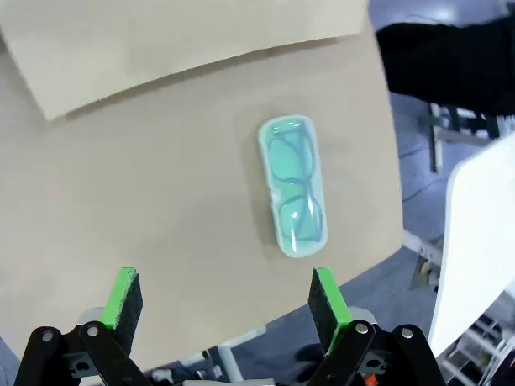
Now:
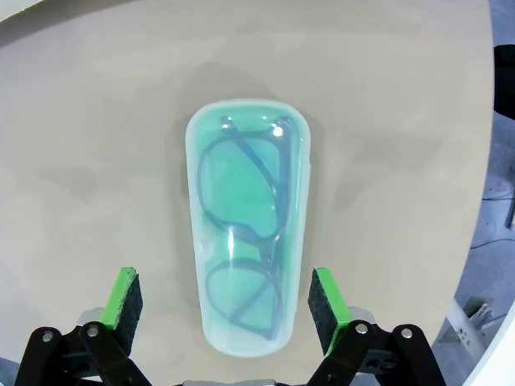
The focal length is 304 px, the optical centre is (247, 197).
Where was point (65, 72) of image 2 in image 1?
[178, 116]
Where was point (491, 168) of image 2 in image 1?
[404, 127]
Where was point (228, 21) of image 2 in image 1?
[267, 79]
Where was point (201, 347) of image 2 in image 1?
[275, 278]
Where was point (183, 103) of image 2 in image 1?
[252, 124]
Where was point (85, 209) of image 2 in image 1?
[199, 200]
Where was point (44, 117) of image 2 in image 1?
[165, 146]
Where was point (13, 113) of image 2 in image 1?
[135, 148]
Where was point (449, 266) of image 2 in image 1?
[393, 180]
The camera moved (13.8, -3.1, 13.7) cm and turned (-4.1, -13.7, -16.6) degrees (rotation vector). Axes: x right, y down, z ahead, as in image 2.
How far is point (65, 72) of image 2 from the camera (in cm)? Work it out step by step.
Match in image 1: (178, 116)
Lens distortion: too large to triangulate
Depth ≈ 14.8 cm
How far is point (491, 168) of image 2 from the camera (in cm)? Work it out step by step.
Match in image 1: (404, 127)
Lens distortion: too large to triangulate
Depth ≈ 110.1 cm
